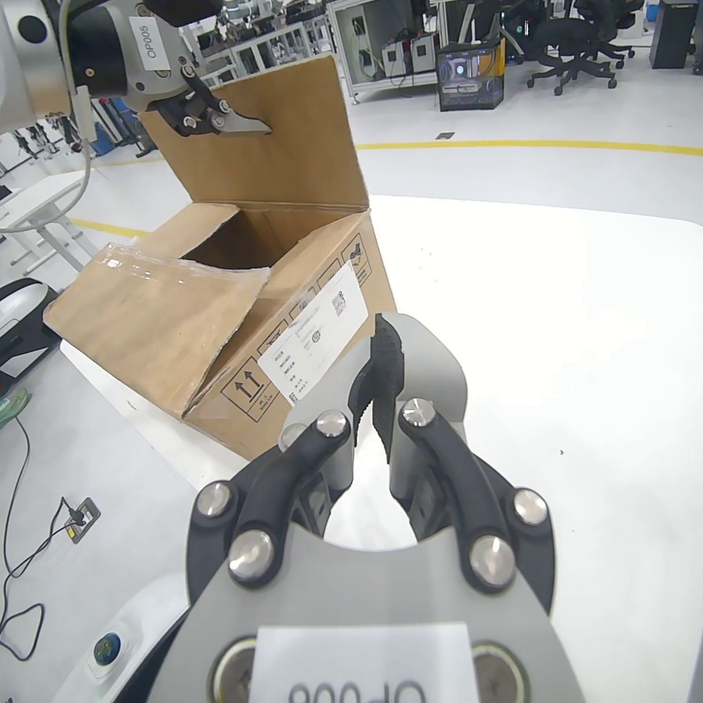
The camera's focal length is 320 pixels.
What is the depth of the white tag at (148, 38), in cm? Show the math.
True span ≈ 3.9 cm
Edge pixels: (141, 16), (158, 71)
Span in pixels = √((158 - 141)² + (71 - 16)²) = 58 px
Distance from the camera = focal length · true span / span in pixels = 320 · 3.9 / 58 = 21.5 cm
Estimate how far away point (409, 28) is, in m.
2.912
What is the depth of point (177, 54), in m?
0.224
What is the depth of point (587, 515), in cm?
24.6
